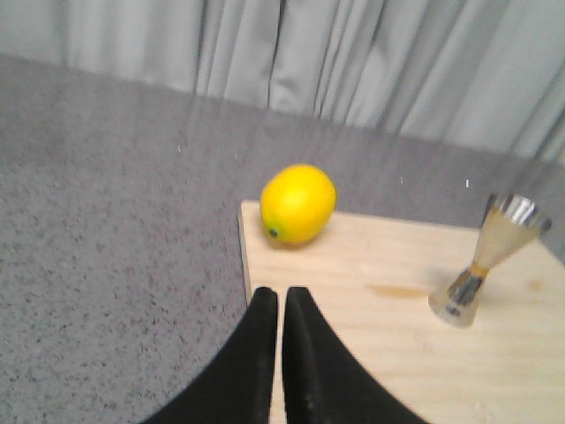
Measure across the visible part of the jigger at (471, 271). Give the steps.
True span ≈ 12.3 cm
Edges: (437, 314), (529, 200)
Span in the image = √((529 - 437)² + (314 - 200)²) = 146 px
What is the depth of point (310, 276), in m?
0.380
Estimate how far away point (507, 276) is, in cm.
46.4
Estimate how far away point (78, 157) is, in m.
0.465
